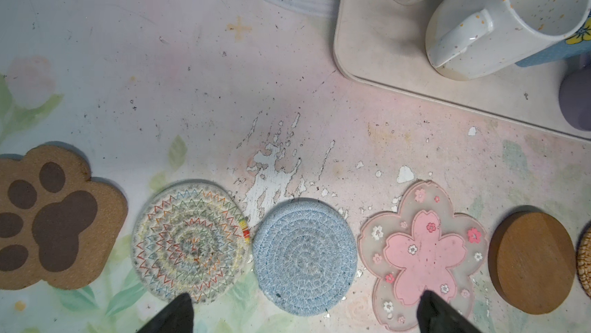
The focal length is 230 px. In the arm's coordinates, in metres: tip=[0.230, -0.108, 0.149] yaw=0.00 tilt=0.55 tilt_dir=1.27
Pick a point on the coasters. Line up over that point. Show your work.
Coasters: at (304, 257)
Going straight down, the gripper lands at: (278, 230)
Error right in the picture ~ 0.027 m
Error up in the picture ~ -0.026 m
Picture right, in the arm's axes = (cos(yaw), sin(yaw)) = (cos(0.00), sin(0.00)) = (1.000, 0.000)
Picture up, in the arm's axes = (-sin(yaw), cos(yaw)) = (0.000, 1.000)
Move = error right * picture right + error up * picture up = 0.027 * (1.000, 0.000) + (-0.026) * (0.000, 1.000) = (0.027, -0.026) m
Goal = tip + move = (0.230, -0.108) + (0.027, -0.026) = (0.257, -0.134) m
Length of the move = sqrt(0.027**2 + (-0.026)**2) = 0.037 m
Lined up to begin with (within 0.02 m)? 0.037 >= 0.02, so no
